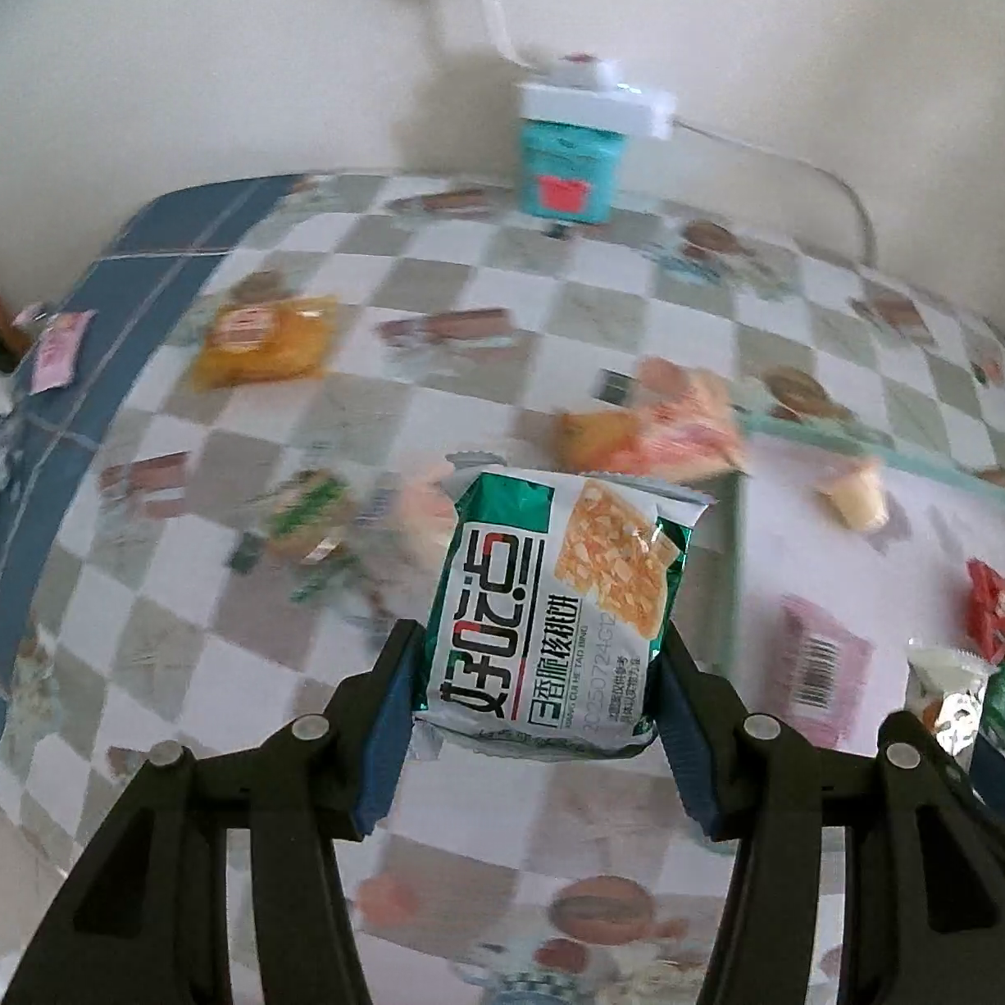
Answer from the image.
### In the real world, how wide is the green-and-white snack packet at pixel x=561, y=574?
Approx. 4.9 cm.

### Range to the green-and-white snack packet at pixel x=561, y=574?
Approx. 10.6 cm.

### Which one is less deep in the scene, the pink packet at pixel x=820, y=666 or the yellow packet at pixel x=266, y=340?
The pink packet.

